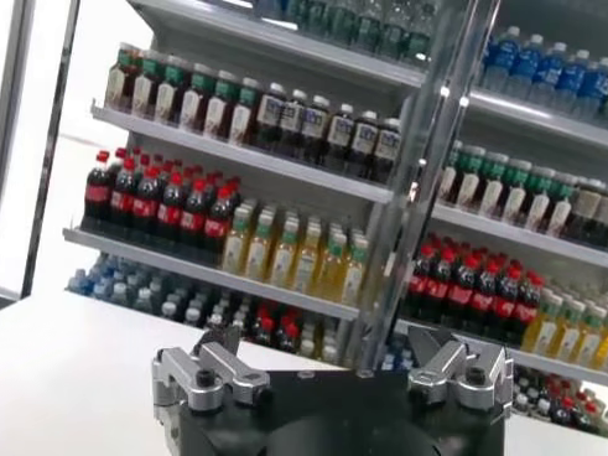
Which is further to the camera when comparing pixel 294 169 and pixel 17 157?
pixel 17 157

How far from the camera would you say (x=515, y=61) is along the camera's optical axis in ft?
4.023

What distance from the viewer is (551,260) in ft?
5.124

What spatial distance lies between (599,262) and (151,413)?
1.323 m

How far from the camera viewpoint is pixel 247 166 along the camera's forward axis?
146.6 cm

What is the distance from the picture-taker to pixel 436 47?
112.4 centimetres

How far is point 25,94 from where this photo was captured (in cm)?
176.2

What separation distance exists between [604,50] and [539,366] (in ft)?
3.515

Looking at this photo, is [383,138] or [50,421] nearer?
[50,421]

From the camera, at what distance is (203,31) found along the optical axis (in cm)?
128.0

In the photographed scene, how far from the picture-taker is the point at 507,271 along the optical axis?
1.265m

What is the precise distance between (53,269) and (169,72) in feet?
3.756

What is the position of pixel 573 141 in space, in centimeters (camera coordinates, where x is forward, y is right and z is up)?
(130.5, 86.5, 27.5)

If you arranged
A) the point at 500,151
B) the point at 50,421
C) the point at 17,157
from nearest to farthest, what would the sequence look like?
1. the point at 50,421
2. the point at 500,151
3. the point at 17,157

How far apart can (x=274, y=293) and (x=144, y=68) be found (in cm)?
74.1

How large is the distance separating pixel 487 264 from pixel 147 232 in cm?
103.4

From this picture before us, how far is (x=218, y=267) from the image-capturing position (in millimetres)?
1204

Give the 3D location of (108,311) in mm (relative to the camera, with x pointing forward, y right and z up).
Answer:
(634, -306, -131)

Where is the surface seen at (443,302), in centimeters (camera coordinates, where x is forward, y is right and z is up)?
(125.6, 43.2, -23.1)

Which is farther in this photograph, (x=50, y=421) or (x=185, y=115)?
(x=185, y=115)

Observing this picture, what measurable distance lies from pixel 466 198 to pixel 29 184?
1.825 m

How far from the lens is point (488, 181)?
4.000ft

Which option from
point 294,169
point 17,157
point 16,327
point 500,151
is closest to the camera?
point 16,327
